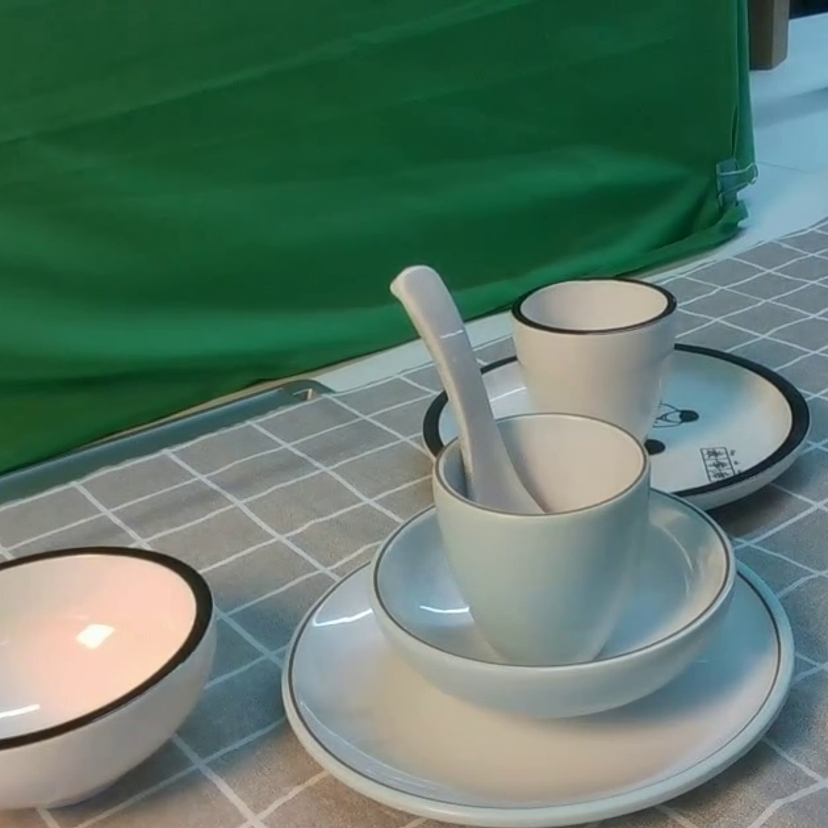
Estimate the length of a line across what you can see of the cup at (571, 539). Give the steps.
Actual size ≈ 6.7 cm
Edge pixels: (443, 539), (643, 539)
Size in pixels = 643 − 443 = 200 px
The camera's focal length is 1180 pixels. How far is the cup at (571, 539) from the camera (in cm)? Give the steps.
Distance from the camera = focal length × actual size ÷ size in pixels = 1180 × 6.7 ÷ 200 = 39.5 cm
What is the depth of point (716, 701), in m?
0.404
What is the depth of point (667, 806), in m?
0.376
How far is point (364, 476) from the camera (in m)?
0.586
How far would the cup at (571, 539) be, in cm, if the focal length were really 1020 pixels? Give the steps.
Distance from the camera = focal length × actual size ÷ size in pixels = 1020 × 6.7 ÷ 200 = 34.2 cm
